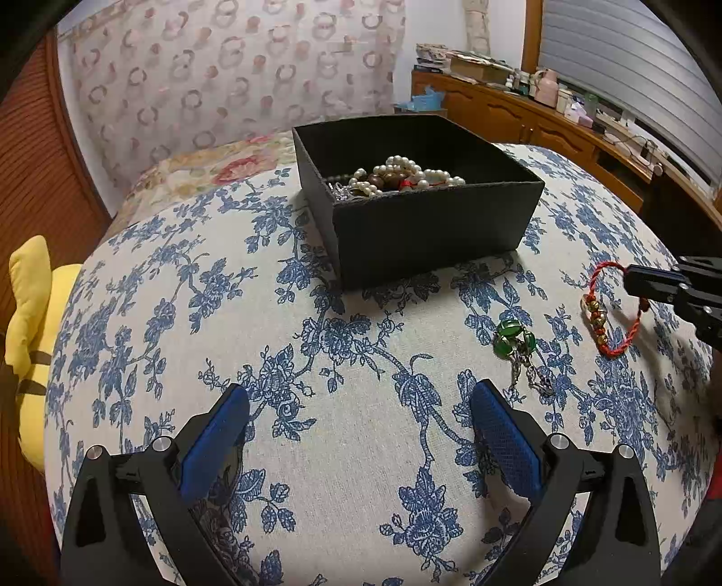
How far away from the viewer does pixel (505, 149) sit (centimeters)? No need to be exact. 29 centimeters.
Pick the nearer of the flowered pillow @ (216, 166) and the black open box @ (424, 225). The black open box.
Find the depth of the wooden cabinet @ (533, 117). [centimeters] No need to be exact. 95 centimeters.
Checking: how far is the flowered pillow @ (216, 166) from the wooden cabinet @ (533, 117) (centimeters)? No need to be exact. 151 centimeters.
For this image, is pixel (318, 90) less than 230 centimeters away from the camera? Yes.
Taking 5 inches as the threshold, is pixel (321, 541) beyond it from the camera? No.
